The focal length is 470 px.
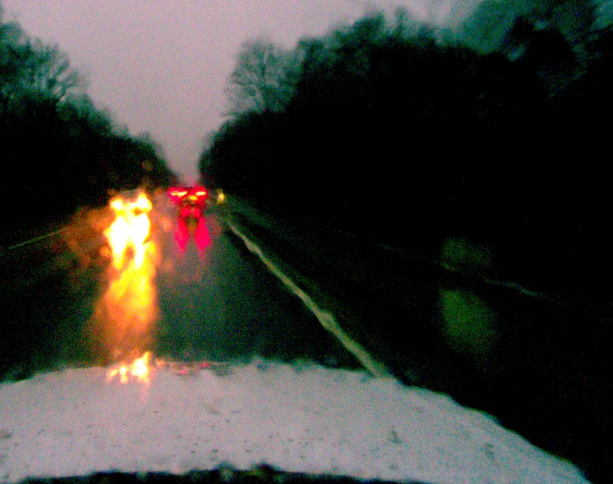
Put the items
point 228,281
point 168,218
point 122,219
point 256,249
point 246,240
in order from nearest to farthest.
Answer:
point 228,281 < point 256,249 < point 246,240 < point 168,218 < point 122,219

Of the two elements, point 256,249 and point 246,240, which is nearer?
point 256,249

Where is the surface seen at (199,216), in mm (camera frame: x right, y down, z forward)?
(-5606, -1249, 25076)

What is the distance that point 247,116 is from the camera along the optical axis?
4775 centimetres

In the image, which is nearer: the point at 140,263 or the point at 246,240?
the point at 140,263

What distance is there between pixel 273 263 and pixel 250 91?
129ft

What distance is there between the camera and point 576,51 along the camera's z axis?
1204 centimetres

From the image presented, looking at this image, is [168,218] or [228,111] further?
[228,111]

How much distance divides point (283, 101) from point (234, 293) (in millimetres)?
32736

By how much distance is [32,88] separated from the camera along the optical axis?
24.9m

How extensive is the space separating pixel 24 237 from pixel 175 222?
10275 mm

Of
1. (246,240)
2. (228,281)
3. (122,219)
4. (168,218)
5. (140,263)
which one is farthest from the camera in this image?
(122,219)

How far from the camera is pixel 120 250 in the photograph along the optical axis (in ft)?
35.9

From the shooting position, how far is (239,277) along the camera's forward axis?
309 inches

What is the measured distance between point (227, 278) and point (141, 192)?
68.8ft

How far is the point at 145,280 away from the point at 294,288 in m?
2.38

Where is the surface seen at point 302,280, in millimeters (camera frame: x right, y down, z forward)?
(-78, 629, 8277)

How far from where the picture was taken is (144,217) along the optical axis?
2694cm

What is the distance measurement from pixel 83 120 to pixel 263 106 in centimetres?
1792

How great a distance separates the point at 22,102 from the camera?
21690 mm

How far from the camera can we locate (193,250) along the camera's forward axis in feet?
82.3

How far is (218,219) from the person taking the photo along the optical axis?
989 inches

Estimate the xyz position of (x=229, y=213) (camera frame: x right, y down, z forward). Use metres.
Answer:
(-4.00, -1.43, 25.34)
